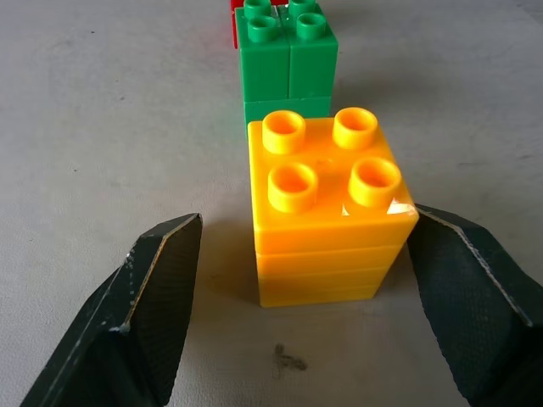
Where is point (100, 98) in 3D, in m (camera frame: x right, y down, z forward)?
(-0.076, -0.048, 0.147)

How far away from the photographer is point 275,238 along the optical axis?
0.231 feet

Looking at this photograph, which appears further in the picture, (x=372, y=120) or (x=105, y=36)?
(x=105, y=36)

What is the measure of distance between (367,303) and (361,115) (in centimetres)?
5.0

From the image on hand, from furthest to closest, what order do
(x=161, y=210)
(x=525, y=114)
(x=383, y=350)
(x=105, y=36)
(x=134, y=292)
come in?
(x=105, y=36) → (x=525, y=114) → (x=161, y=210) → (x=383, y=350) → (x=134, y=292)

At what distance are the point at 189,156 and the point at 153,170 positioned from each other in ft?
0.046

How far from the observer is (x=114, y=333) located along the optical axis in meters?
0.057

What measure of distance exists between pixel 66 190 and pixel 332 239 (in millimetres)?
94

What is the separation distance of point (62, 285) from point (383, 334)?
0.089 m

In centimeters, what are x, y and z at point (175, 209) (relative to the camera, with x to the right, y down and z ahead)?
(-3.2, 0.1, 10.9)

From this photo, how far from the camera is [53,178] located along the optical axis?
0.116 m

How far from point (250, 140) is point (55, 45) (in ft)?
0.538

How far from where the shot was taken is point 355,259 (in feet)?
0.252

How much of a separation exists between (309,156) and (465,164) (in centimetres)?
7.2

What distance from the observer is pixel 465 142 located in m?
0.126

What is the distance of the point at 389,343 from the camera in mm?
84

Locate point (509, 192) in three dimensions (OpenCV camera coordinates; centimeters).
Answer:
(7.9, -0.4, 11.0)

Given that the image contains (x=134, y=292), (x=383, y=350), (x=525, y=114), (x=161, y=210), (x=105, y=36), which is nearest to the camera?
(x=134, y=292)

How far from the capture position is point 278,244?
0.072 metres

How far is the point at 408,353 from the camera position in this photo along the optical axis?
8.2 centimetres

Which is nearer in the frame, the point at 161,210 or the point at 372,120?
the point at 372,120

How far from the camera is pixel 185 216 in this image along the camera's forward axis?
9.3 centimetres
